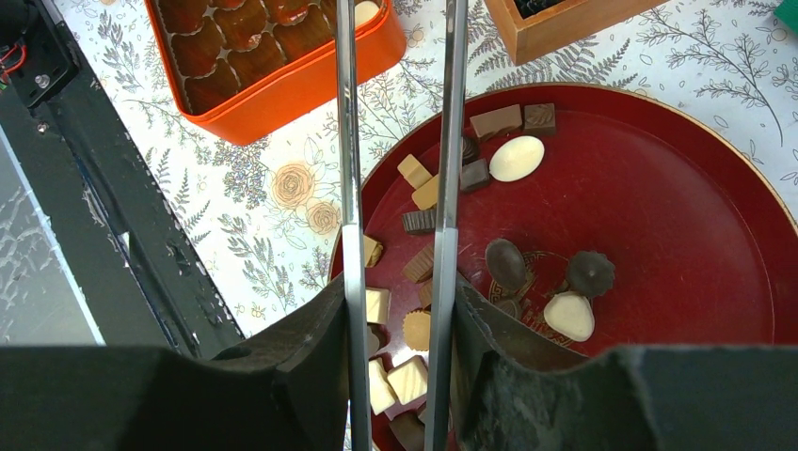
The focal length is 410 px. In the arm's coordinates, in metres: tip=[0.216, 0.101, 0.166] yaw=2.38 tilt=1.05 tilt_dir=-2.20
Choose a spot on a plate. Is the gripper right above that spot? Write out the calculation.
Plate: at (678, 188)
Where the gripper would land: (400, 280)
Offset right in the picture ≈ 0.155 m
Offset up in the picture ≈ 0.065 m
Picture right, in the arm's axes = (cos(yaw), sin(yaw)) = (cos(2.38), sin(2.38)) = (-0.724, 0.690)
Picture up, in the arm's axes = (-sin(yaw), cos(yaw)) = (-0.690, -0.724)
Move = offset right × picture right + offset up × picture up = 0.155 × (-0.724, 0.690) + 0.065 × (-0.690, -0.724) = (-0.157, 0.060) m
Target = tip + move = (0.216, 0.101) + (-0.157, 0.060) = (0.059, 0.161) m
Distance to move = √((-0.157)² + 0.060²) = 0.168 m
Lined up (within 0.02 m)? 0.168 ≥ 0.02, so no
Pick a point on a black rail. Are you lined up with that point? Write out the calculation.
Black rail: at (122, 234)
Where the gripper would land: (400, 280)
Offset right in the picture ≈ -0.311 m
Offset up in the picture ≈ 0.051 m
Picture right, in the arm's axes = (cos(yaw), sin(yaw)) = (cos(2.38), sin(2.38)) = (-0.724, 0.690)
Picture up, in the arm's axes = (-sin(yaw), cos(yaw)) = (-0.690, -0.724)
Move = offset right × picture right + offset up × picture up = -0.311 × (-0.724, 0.690) + 0.051 × (-0.690, -0.724) = (0.190, -0.252) m
Target = tip + move = (0.216, 0.101) + (0.190, -0.252) = (0.406, -0.151) m
Distance to move = √(0.190² + (-0.252)²) = 0.316 m
Lined up (within 0.02 m)? 0.316 ≥ 0.02, so no
